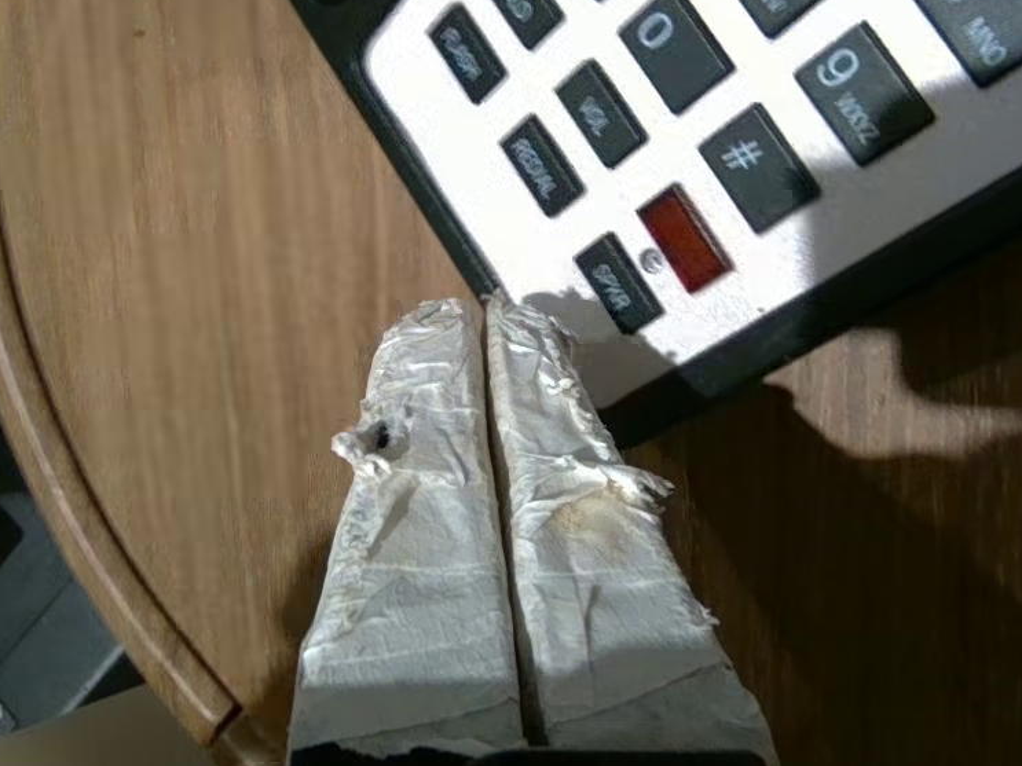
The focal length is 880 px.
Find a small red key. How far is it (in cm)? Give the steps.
Position in the image: (682, 230)
Edges: (657, 198), (711, 282)
Size in the image = √((711 - 657)² + (282 - 198)²) = 100 px
Physical size ≈ 1.4 cm
Depth = focal length × physical size / size in the image = 880 × 1.4 / 100 = 12.3 cm
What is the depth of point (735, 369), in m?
0.128
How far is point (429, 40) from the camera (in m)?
0.145
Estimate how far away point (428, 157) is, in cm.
15.1
